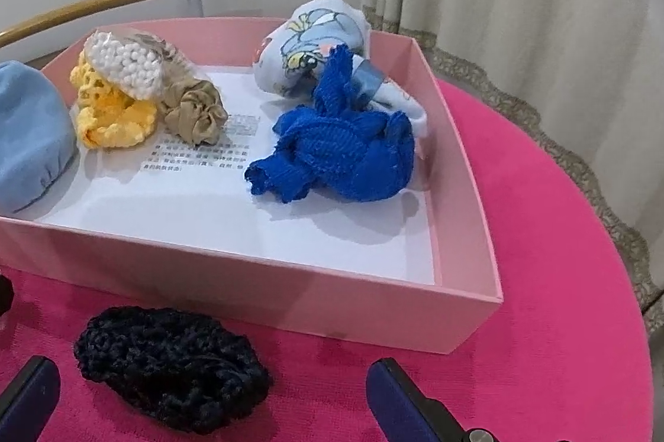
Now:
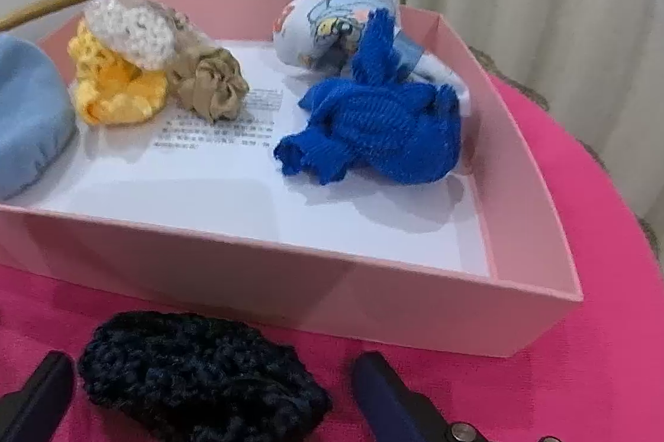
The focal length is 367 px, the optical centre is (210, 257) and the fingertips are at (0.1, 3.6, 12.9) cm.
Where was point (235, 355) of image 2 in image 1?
[197, 340]
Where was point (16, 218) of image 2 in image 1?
[25, 230]
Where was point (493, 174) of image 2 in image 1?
[444, 191]
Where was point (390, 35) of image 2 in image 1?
[347, 70]
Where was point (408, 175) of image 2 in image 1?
[357, 195]
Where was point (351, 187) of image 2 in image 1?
[312, 204]
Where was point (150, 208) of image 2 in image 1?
[139, 222]
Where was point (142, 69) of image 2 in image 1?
[134, 98]
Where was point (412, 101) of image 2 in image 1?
[364, 129]
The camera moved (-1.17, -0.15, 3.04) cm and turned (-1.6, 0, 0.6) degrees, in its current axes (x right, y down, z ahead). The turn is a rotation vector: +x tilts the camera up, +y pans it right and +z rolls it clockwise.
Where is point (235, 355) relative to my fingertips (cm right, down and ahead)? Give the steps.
In image 1: (197, 340)
Lens distortion: small
Without the rotation = (197, 340) rotated by (1.6, 0, -0.6) degrees = (198, 329)
Shift in x = 198 − 235 = -37 px
Pixels from centre = 198 − 210 = -12 px
Depth = (focal length × move right − pixels from centre × move ahead) ÷ shift = (367 × (-1.17) − (-12) × 3.04) ÷ (-37) = (-429.39 − (-36.48)) ÷ (-37) = -392.91 ÷ (-37) = 10.6 cm
Right of the camera = (x − centre x) × depth ÷ focal length = (235 − 210) × 10.6 ÷ 367 = 0.7 cm
Down from the camera = (y − centre y) × depth ÷ focal length = (355 − 257) × 10.6 ÷ 367 = 2.8 cm
Offset = (right, down, depth) − fingertips = (0.7, 2.8, 10.6) − (0.1, 3.6, 12.9) = (0.6, -0.8, -2.3) cm
Is that point where the fingertips would close? maybe
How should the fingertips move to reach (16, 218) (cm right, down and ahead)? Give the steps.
In image 1: (25, 230)
Lens distortion: too large to triangulate
Depth by eye ≈ 11.5 cm
Right of the camera ≈ -6.8 cm
Down from the camera ≈ -1.3 cm
Offset = (right, down, depth) − fingertips = (-6.8, -1.3, 11.5) − (0.1, 3.6, 12.9) = (-6.9, -4.9, -1.4) cm
Is that point where the fingertips would close? no
